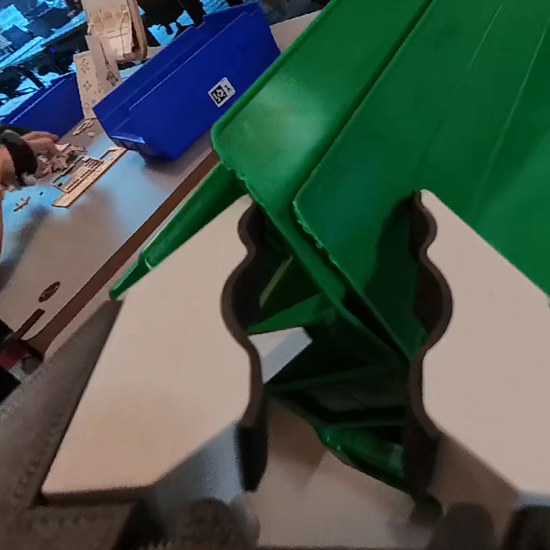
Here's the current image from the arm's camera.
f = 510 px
Operator: Need depth of pixel [440, 370] from the camera. I need it in inches.
Robot: 3.0 inches
Operator: Please tell me the depth of pixel [483, 178] as seen from the camera. I need it in inches.
Robot: 6.3 inches
Operator: Estimate how far from the lens pixel [384, 74] is. I need it in inches.
Robot: 5.8 inches
Operator: From this vantage point, how far off is pixel [318, 343] (inches)?
Robot: 6.0 inches
Operator: So how far away from us is pixel [308, 156] in this picture (inches)?
Robot: 5.2 inches
Operator: From this vantage point, how far off is pixel [369, 526] (inches)?
Robot: 11.1 inches
Operator: Looking at this photo, what's the depth of pixel [540, 253] (inches)?
Robot: 6.5 inches
